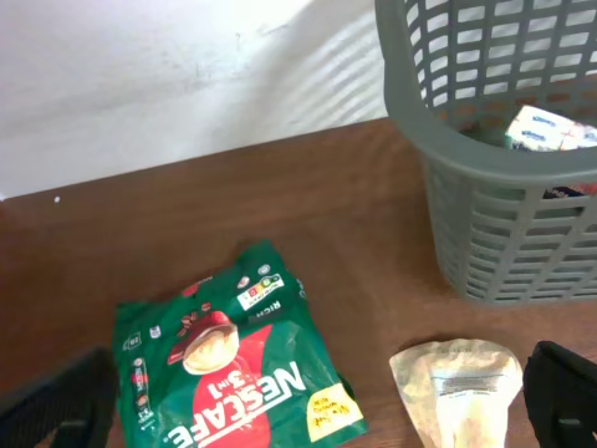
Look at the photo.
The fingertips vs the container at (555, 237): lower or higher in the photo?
The fingertips are lower in the photo.
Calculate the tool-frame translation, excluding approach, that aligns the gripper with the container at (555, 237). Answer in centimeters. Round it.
Shift 15 cm right and 5 cm down.
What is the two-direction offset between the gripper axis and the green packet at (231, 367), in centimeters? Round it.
You'd move 9 cm left and 20 cm down.
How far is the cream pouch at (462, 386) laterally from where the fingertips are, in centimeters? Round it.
About 11 cm right, I think.
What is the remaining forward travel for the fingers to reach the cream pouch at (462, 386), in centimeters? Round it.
Estimated 18 cm.
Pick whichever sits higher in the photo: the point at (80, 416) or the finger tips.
The finger tips are higher in the photo.
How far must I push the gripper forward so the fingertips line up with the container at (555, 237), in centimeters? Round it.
16 cm in the pointing direction.
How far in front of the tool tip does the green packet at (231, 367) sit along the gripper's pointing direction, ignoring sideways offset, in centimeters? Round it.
20 cm ahead.
